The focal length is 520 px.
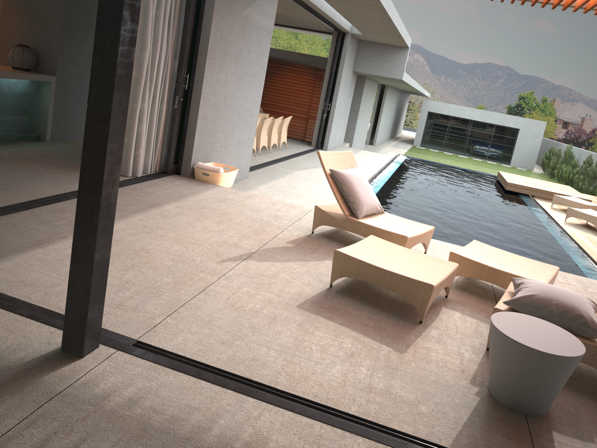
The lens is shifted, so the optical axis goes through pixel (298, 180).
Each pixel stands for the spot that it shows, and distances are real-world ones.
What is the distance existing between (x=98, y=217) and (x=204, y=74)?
4376mm

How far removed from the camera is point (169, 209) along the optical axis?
5101 millimetres

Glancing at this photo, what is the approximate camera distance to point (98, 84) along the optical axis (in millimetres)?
2194

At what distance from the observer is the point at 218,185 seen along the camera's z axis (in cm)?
659

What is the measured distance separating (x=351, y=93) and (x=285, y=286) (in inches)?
512

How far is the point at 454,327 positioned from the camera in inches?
141

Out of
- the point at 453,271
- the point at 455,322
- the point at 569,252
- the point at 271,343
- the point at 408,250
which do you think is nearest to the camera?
the point at 271,343

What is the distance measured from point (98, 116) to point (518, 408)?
2524mm

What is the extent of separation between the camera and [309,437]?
85.4 inches

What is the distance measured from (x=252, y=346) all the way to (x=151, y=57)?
4.14m

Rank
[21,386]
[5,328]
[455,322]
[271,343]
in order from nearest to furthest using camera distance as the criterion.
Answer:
[21,386], [5,328], [271,343], [455,322]

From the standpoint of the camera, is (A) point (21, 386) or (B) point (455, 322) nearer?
(A) point (21, 386)

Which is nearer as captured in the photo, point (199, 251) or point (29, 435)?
point (29, 435)

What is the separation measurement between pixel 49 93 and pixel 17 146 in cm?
89

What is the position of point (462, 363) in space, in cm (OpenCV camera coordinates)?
(99, 110, 310)

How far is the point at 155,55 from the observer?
593cm

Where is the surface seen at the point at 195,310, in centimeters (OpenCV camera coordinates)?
(-62, 79, 313)

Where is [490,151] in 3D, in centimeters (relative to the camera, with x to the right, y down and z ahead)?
(1106, -166, 2965)

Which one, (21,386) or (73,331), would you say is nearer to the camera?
(21,386)

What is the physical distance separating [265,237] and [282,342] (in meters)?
1.88

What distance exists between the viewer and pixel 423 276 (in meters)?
3.67

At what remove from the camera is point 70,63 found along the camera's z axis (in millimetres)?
7169

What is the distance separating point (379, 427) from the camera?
2.31 meters
